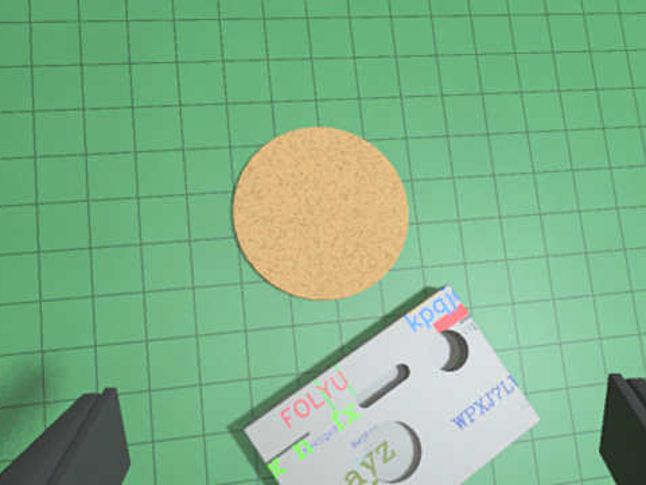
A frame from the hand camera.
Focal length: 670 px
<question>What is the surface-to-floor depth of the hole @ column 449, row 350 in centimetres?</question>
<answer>1.6 cm.</answer>
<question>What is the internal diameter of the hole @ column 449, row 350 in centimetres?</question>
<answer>2.3 cm.</answer>
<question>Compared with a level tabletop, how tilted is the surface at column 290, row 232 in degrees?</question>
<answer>0°.</answer>
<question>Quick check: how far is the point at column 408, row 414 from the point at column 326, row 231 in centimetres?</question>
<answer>11.2 cm.</answer>
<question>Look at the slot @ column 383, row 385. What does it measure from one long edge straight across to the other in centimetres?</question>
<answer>0.9 cm.</answer>
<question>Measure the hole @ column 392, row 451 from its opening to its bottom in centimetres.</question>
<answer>0.7 cm.</answer>
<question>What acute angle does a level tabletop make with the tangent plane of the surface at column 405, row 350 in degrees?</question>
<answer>0°.</answer>
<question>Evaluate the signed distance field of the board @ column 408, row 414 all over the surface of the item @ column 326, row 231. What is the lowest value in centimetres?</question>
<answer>2.3 cm.</answer>
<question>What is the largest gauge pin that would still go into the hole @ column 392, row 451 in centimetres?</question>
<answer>3.2 cm.</answer>
